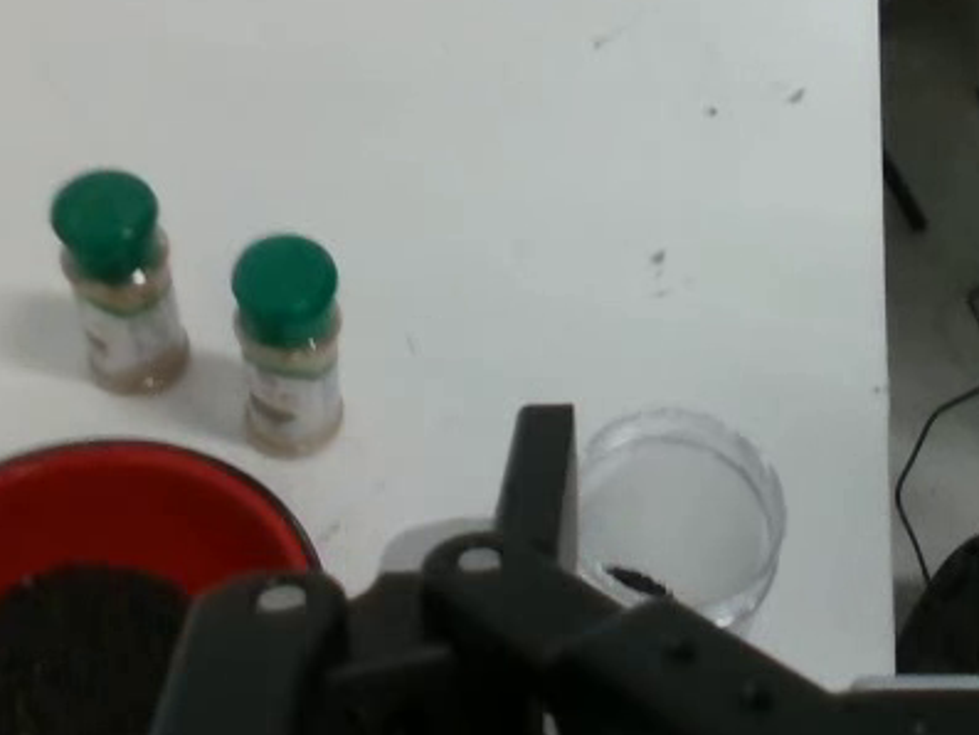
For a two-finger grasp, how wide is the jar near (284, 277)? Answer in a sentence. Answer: That'd be about 3 centimeters.
